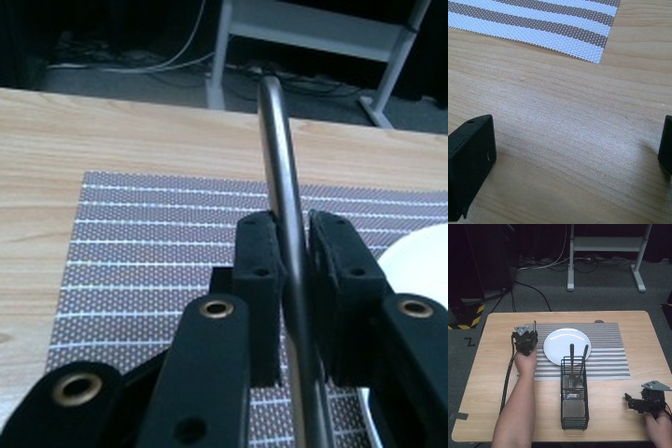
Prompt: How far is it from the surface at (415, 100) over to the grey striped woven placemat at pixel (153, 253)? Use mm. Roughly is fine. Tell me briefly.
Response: Around 2148 mm, point to point.

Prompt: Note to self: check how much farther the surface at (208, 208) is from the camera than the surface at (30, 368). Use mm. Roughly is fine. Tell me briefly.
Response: About 71 mm further away.

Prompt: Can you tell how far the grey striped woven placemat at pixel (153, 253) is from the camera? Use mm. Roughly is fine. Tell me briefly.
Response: Looks like 184 mm.

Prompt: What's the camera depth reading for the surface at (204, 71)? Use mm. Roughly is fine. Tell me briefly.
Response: 1737 mm, roughly.

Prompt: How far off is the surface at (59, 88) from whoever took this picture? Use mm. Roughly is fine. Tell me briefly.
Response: 1446 mm from the camera.

